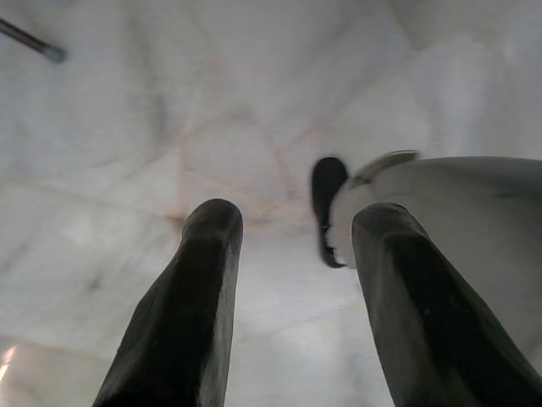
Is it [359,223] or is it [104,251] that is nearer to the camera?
[359,223]

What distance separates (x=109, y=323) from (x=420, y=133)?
66.6cm

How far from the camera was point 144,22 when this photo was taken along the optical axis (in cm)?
57.6

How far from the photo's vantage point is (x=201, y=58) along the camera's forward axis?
576 millimetres

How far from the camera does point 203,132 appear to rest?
23.37 inches

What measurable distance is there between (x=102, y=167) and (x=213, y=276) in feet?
2.068

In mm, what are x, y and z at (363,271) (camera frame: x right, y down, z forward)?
(26, 19, 97)

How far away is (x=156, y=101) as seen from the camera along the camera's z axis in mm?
593

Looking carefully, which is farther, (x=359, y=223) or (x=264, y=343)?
(x=264, y=343)

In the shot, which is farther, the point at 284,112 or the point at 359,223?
the point at 284,112

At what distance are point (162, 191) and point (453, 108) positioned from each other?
516 mm

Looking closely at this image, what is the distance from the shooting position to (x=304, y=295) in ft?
2.021

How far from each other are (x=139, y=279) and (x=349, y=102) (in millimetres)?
494

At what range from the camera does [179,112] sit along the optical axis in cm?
59.2

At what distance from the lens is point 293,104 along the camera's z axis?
577 mm

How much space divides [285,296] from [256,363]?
147mm

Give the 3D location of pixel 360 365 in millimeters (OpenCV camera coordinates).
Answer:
(161, 297, 630)

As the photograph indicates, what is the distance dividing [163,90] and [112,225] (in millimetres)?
262

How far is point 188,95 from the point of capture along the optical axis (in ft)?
1.925

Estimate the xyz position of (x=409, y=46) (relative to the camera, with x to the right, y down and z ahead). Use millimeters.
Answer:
(222, -257, 553)

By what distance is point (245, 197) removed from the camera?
603 millimetres
